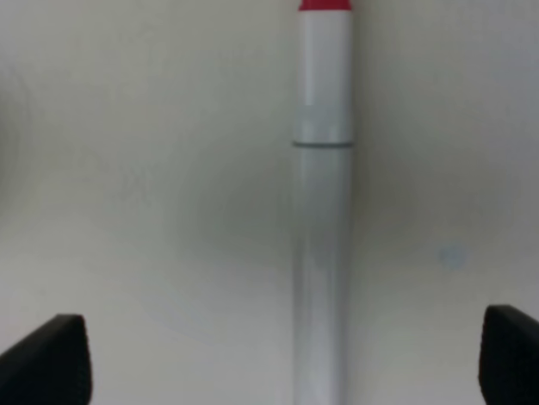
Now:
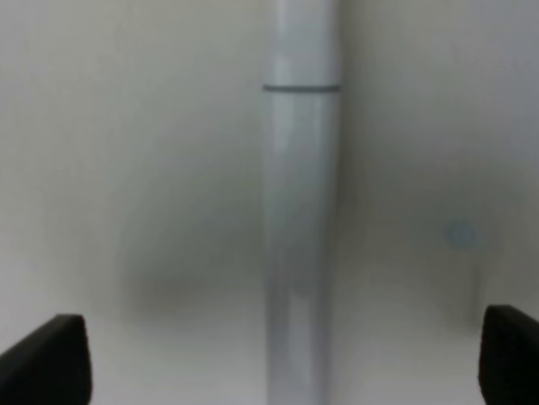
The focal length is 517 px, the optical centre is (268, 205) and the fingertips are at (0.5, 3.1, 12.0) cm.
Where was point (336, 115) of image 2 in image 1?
[349, 164]
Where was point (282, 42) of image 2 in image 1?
[307, 111]
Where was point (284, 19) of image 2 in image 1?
[309, 94]
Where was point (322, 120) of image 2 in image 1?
[338, 168]
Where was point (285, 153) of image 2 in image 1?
[309, 194]
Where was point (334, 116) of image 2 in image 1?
[348, 165]
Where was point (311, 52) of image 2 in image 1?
[329, 118]
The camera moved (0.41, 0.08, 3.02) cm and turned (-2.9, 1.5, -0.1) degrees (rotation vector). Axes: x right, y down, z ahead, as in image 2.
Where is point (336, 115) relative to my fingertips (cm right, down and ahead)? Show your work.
In image 1: (349, 164)
Lens distortion: small
Without the rotation = (349, 164) rotated by (2.9, -1.5, 0.1) degrees = (336, 138)
Shift in y = 138 − 115 = 23 px
Pixels from centre = 138 − 205 = -67 px
Depth = (focal length × move down − pixels from centre × move ahead) / shift = (517 × 0.08 − (-67) × 3.02) / 23 = (41.36 − (-202.34)) / 23 = 243.7 / 23 = 10.6 cm
Right of the camera = (x − centre x) × depth / focal length = (336 − 268) × 10.6 / 517 = 1.4 cm
Down from the camera = (y − centre y) × depth / focal length = (115 − 205) × 10.6 / 517 = -1.8 cm
From the fingertips = (right, down, depth) − fingertips = (1.4, -1.8, 10.6) − (0.5, 3.1, 12.0) = (0.9, -4.9, -1.4) cm
If I closed now, would that point be between the fingertips? no
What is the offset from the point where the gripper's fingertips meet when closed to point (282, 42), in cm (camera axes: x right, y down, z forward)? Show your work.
In image 1: (307, 111)
Lens distortion: small
Without the rotation = (307, 111) rotated by (2.9, -1.5, 0.1) degrees = (294, 84)
Shift in y = 84 − 42 = 42 px
Pixels from centre = 84 − 205 = -121 px
Depth = (focal length × move down − pixels from centre × move ahead) / shift = (517 × 0.08 − (-121) × 3.02) / 42 = (41.36 − (-365.42)) / 42 = 406.78 / 42 = 9.7 cm
Right of the camera = (x − centre x) × depth / focal length = (282 − 268) × 9.7 / 517 = 0.3 cm
Down from the camera = (y − centre y) × depth / focal length = (42 − 205) × 9.7 / 517 = -3.1 cm
From the fingertips = (right, down, depth) − fingertips = (0.3, -3.1, 9.7) − (0.5, 3.1, 12.0) = (-0.2, -6.2, -2.3) cm
If I closed now, would that point be between the fingertips? no
